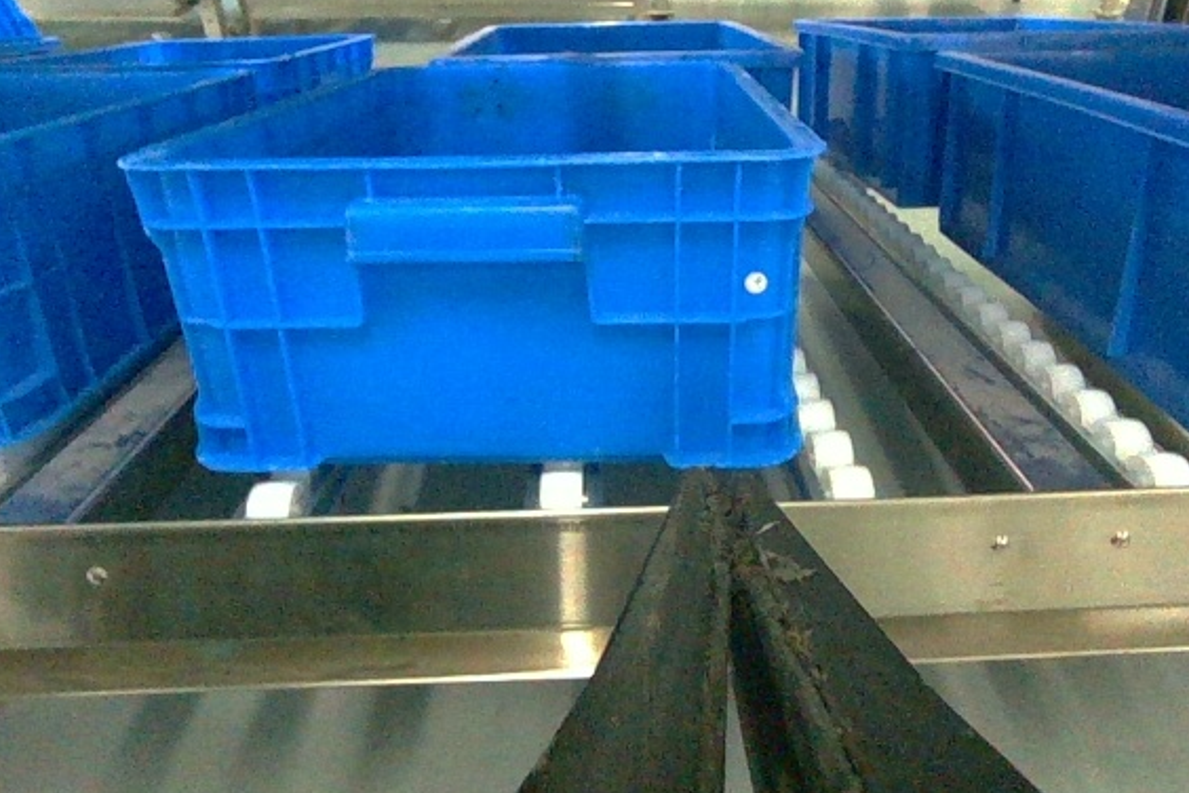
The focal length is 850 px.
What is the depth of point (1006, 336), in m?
0.612
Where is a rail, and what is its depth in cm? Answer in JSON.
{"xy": [260, 602], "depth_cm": 38.7}
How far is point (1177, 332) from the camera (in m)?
0.476
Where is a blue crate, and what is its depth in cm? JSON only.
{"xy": [479, 254], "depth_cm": 36.9}
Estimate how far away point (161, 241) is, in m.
0.389
